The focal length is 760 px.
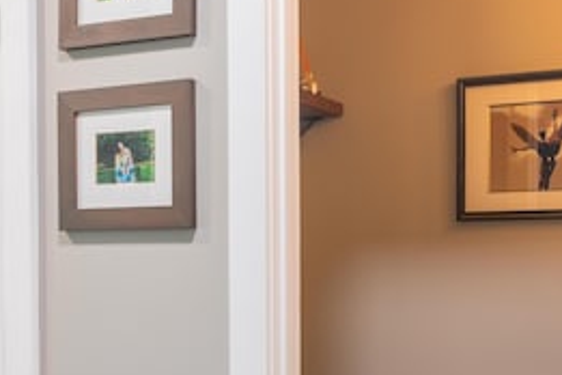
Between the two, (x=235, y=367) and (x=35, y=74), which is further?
(x=35, y=74)

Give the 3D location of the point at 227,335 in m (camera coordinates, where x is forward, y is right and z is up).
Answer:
(1.74, -0.12, -0.33)

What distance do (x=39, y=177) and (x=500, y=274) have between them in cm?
144

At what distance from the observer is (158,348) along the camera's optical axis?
1.83 metres

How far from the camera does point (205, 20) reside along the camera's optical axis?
183 cm

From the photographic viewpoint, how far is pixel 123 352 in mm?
1876

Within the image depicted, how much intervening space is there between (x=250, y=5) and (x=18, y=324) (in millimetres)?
961

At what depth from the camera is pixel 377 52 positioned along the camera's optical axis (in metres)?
2.83

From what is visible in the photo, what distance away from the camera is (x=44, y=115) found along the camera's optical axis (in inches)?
80.1

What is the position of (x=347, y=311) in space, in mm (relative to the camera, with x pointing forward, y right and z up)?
(2794, 247, -457)

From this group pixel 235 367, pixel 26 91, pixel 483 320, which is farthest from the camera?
pixel 483 320

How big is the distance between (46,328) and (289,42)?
92 centimetres

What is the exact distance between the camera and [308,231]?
292cm

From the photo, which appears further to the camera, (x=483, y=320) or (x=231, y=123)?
(x=483, y=320)

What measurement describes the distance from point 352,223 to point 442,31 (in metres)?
0.75

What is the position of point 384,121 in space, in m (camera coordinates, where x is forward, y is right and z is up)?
(2.79, 0.38, 0.23)

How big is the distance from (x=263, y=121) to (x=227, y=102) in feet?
0.35

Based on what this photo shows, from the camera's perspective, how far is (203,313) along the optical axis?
178 centimetres

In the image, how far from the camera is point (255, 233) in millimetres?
1703

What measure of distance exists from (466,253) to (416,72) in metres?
0.67

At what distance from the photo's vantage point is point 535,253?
244 centimetres

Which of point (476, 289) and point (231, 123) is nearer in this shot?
point (231, 123)

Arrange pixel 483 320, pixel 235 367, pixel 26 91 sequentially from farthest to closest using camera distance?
pixel 483 320 > pixel 26 91 > pixel 235 367
